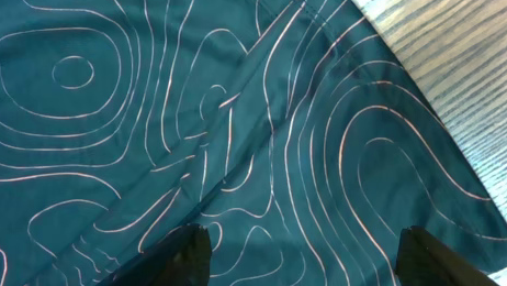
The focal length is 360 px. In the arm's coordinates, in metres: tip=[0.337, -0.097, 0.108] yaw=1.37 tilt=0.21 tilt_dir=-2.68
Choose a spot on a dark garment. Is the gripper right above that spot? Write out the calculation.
Dark garment: pixel (182, 94)
Spot straight below the gripper: (329, 122)
Gap right in the picture: about -0.090 m
Gap up in the picture: about 0.013 m
Picture right, in the arm's axes = (cos(yaw), sin(yaw)) = (cos(1.37), sin(1.37)) = (0.199, 0.980)
Picture up, in the arm's axes = (-sin(yaw), cos(yaw)) = (-0.980, 0.199)
Move = gap right * picture right + gap up * picture up = -0.090 * (0.199, 0.980) + 0.013 * (-0.980, 0.199) = (-0.031, -0.086) m
Goal = tip + move = (0.337, -0.097) + (-0.031, -0.086) = (0.306, -0.183) m
Distance to move = sqrt((-0.031)^2 + (-0.086)^2) = 0.091 m
Lined up (within 0.02 m)? 0.091 >= 0.02, so no
